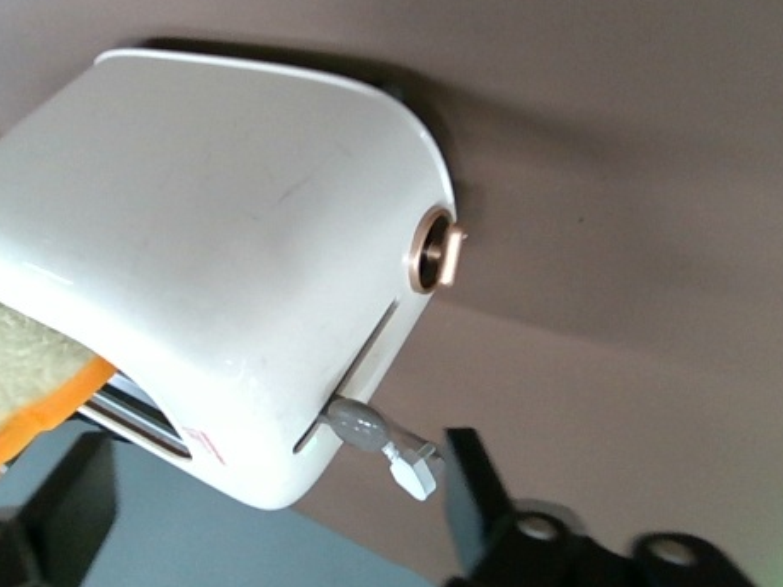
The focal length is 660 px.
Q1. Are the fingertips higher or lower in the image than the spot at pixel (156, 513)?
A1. Higher

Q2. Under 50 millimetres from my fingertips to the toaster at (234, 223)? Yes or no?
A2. No

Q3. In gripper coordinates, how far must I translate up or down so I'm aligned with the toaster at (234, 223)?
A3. 36 millimetres up

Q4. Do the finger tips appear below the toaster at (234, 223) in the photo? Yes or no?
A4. Yes

